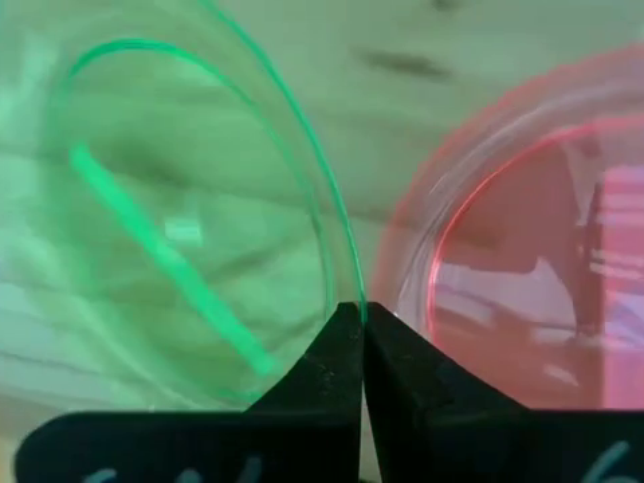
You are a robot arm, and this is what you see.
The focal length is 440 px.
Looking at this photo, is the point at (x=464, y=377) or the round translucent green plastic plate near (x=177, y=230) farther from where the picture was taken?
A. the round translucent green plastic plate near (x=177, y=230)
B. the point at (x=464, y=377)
A.
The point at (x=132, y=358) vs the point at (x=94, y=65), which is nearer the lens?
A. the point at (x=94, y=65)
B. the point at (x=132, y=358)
A.
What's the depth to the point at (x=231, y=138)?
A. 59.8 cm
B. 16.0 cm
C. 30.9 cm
B.
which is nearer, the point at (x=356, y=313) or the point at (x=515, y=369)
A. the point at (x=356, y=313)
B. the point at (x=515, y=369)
A.
